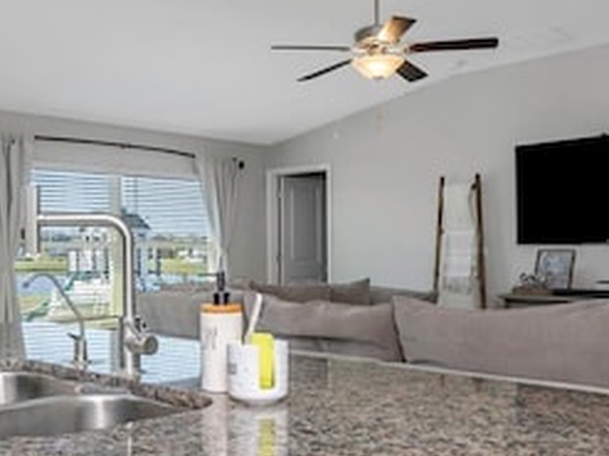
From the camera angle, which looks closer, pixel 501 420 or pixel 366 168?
pixel 501 420

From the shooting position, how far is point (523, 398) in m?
1.38

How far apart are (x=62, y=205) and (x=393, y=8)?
3374 mm

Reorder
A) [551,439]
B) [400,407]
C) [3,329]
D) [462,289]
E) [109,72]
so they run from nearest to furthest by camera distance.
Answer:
[551,439], [400,407], [3,329], [109,72], [462,289]

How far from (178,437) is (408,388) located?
0.58m

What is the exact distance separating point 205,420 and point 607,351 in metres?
2.12

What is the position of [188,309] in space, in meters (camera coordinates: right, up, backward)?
(-0.67, -0.47, -4.20)

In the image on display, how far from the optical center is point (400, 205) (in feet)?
24.1

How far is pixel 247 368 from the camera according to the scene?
125 cm

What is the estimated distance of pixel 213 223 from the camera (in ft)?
25.9

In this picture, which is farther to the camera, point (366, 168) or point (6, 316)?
point (366, 168)

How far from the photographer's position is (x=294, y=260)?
28.4 feet

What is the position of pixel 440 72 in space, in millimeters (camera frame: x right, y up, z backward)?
(1138, 1331, -6807)

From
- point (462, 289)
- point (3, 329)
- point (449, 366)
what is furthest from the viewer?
point (462, 289)

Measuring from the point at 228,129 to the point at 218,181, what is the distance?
0.58 m

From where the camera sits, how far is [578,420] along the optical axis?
1202 millimetres

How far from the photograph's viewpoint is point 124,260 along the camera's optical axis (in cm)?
179

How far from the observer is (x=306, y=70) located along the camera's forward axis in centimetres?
621

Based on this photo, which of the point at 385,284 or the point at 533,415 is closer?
the point at 533,415

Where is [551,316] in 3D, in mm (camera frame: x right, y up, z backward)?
(912, -344, -2954)

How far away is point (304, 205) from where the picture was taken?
884 centimetres

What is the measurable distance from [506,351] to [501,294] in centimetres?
363

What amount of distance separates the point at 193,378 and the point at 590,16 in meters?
4.89
